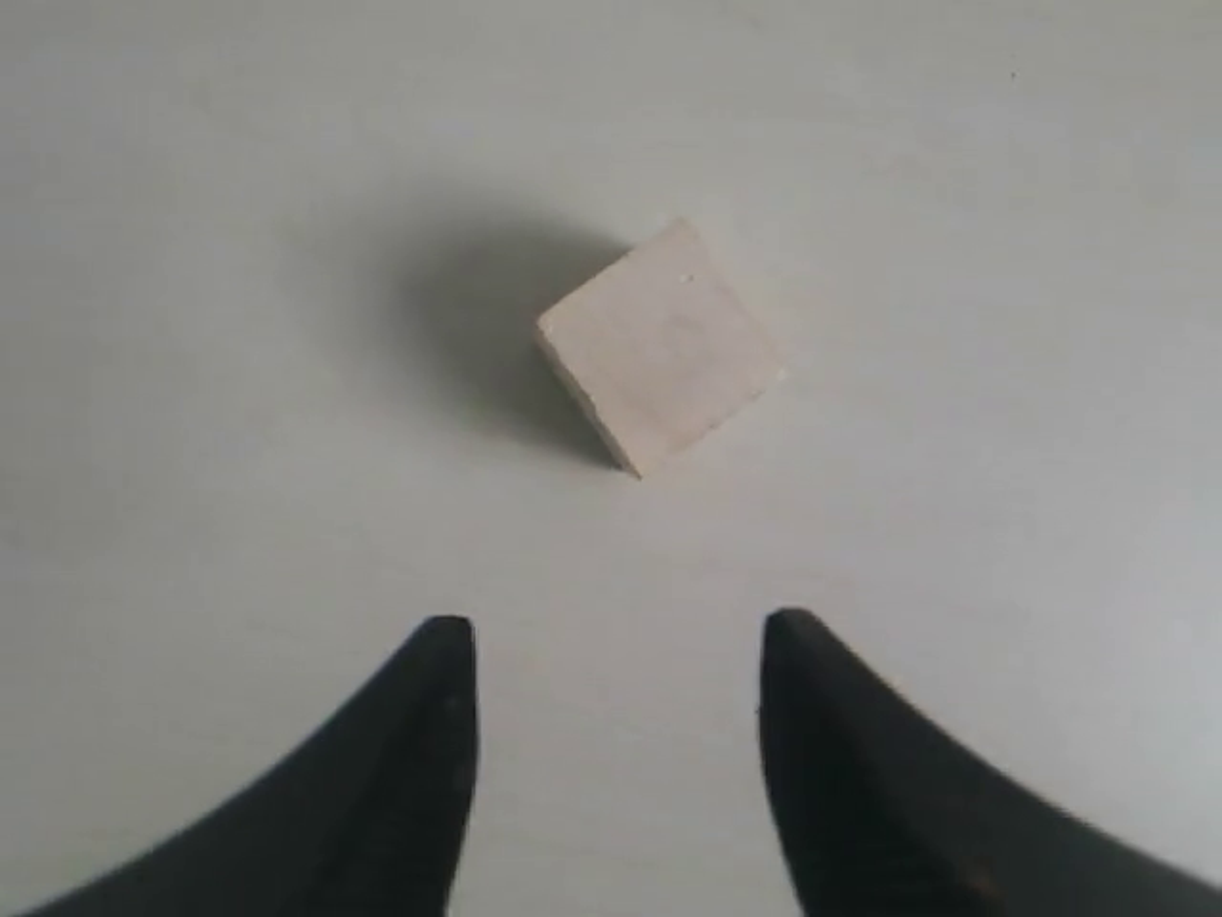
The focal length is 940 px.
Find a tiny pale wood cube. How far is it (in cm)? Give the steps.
Position in the image: (655, 344)
Edges: (580, 403), (736, 296)
Apparent size = sqrt((736 - 580)**2 + (403 - 296)**2) = 189 px
Actual size ~ 4.0 cm
Depth = focal length * actual size / apparent size = 940 * 4.0 / 189 = 19.9 cm
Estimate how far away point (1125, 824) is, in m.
0.243
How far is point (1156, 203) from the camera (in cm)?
24.8
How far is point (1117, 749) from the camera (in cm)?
24.3
